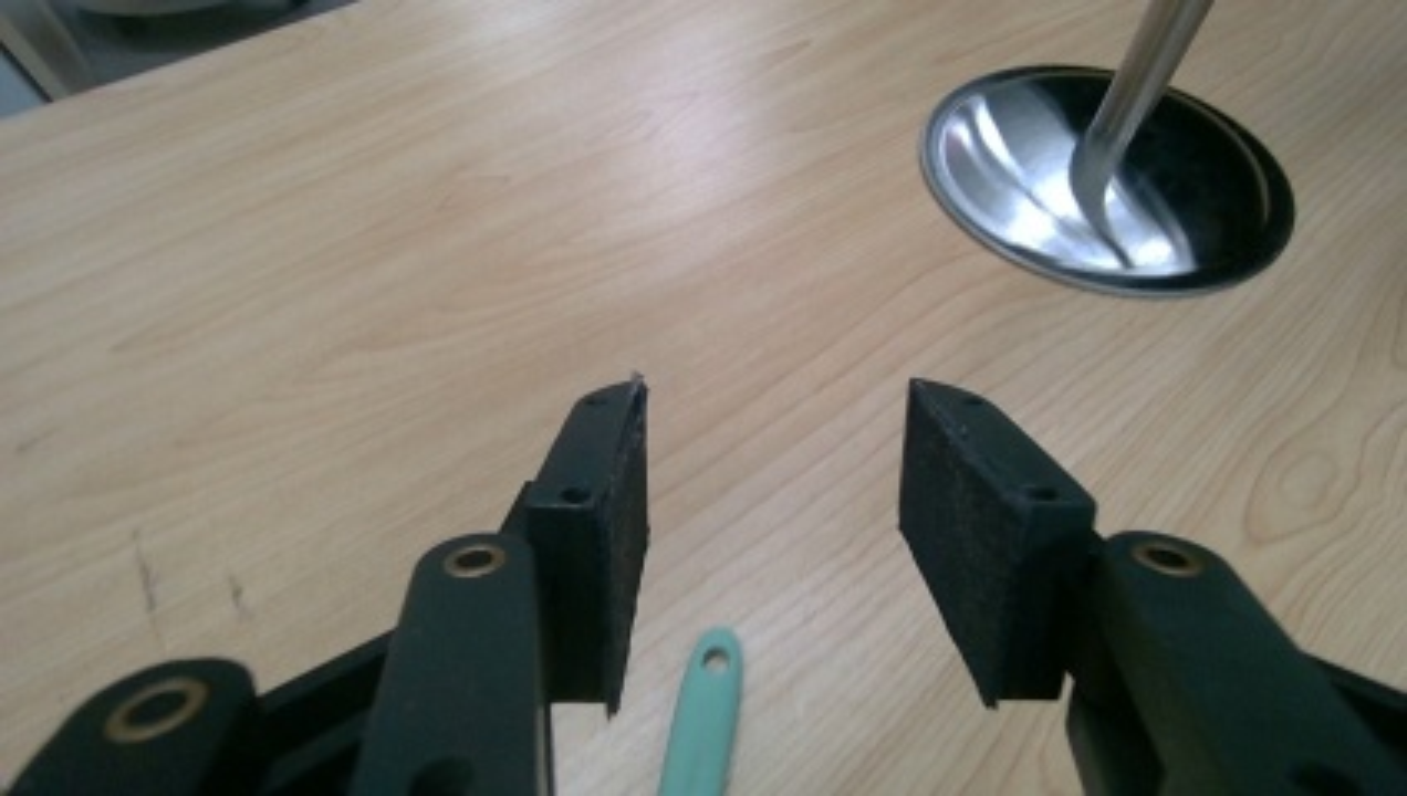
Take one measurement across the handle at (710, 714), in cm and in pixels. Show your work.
Real size ≈ 1.7 cm
Endpoints: (674, 707), (739, 720)
Size in pixels = √((739 − 674)² + (720 − 707)²) = 66 px
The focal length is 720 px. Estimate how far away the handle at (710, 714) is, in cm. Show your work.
Distance = focal length × real size / size in pixels = 720 × 1.7 / 66 = 18.5 cm
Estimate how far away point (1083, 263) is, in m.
0.266
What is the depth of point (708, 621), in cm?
19.8
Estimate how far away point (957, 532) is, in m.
0.086
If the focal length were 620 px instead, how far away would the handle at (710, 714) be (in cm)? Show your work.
Distance = focal length × real size / size in pixels = 620 × 1.7 / 66 = 16.0 cm
